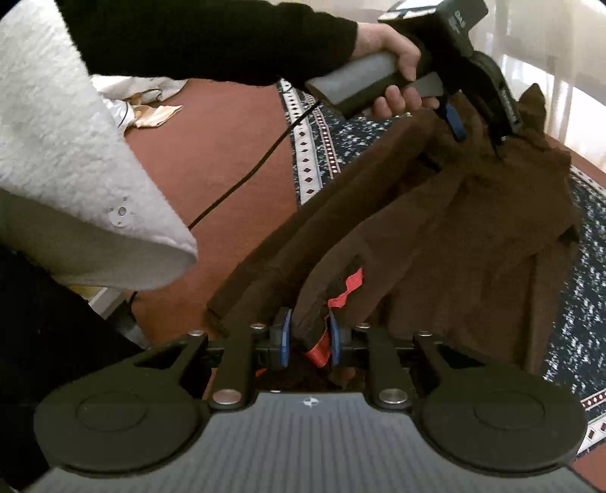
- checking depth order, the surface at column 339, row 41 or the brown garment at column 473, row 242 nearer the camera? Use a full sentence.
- Between the surface at column 339, row 41 and the brown garment at column 473, row 242, the one that comes first in depth is the surface at column 339, row 41.
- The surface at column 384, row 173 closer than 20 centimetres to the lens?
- No.
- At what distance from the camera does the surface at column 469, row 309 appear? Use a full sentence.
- The z-distance from the camera to the surface at column 469, row 309 is 19.5 centimetres.
